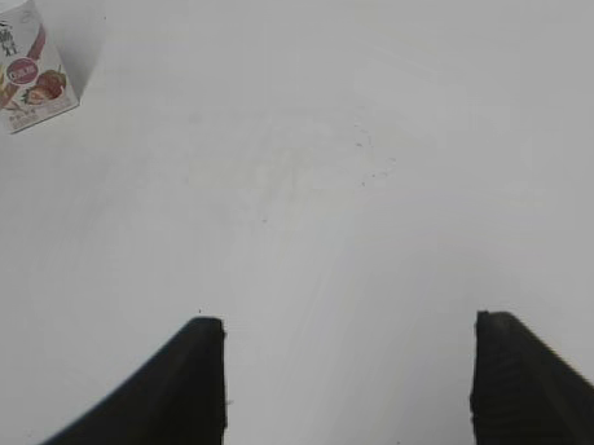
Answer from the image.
finger alignment to the bottle - 21 cm to the left; 1 cm up
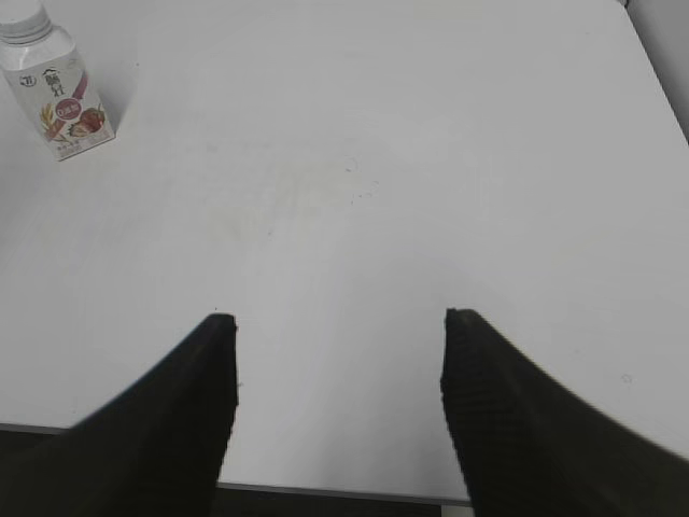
finger alignment to the cap located at x=25, y=23 - 21 cm to the left; 6 cm up
